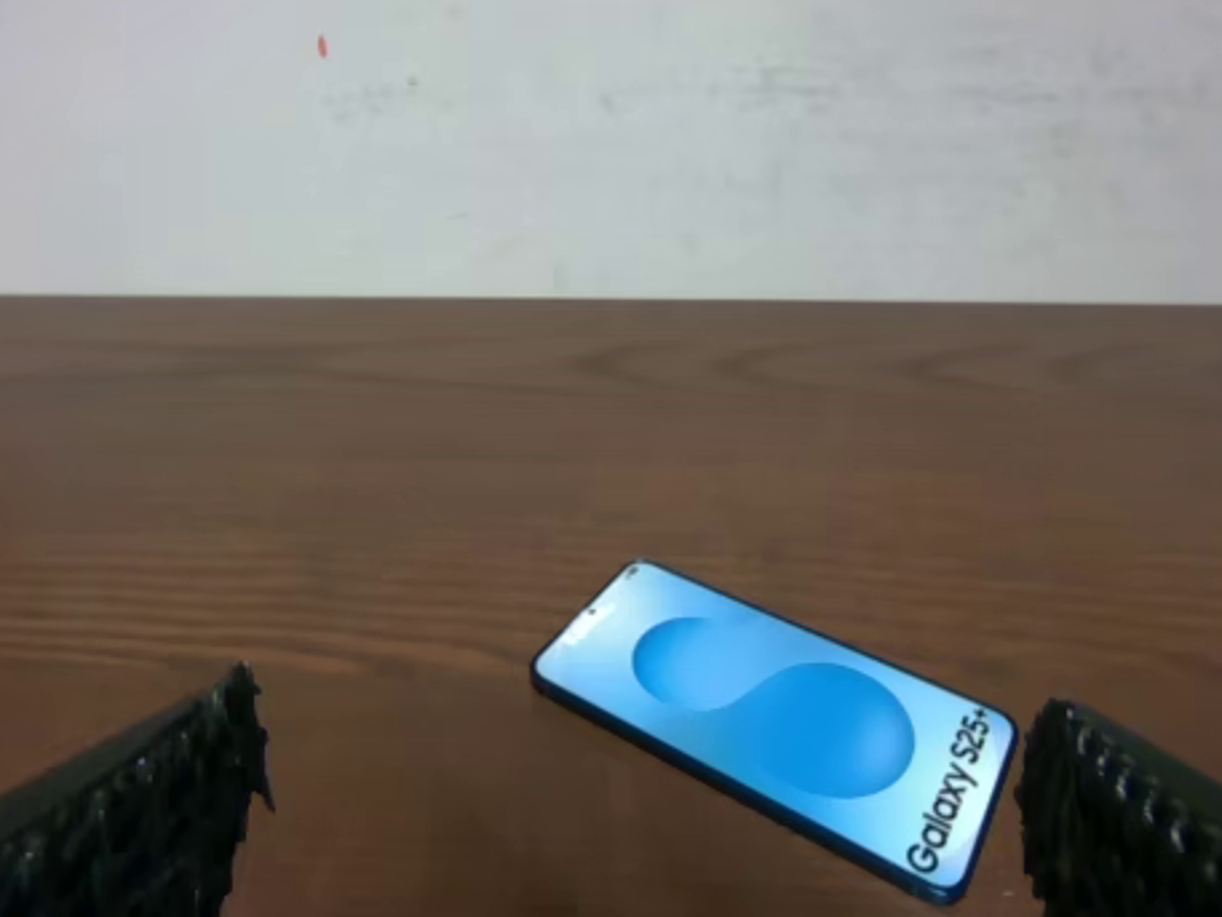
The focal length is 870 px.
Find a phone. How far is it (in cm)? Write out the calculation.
Position in the image: (848, 747)
Edges: (579, 613), (988, 818)
Apparent size = sqrt((988 - 579)^2 + (818 - 613)^2) = 457 px
Real size ≈ 15.5 cm
Distance from the camera = focal length * real size / apparent size = 870 * 15.5 / 457 = 29.5 cm
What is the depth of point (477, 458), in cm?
43.9
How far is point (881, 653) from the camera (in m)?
0.33
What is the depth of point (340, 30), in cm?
52.7
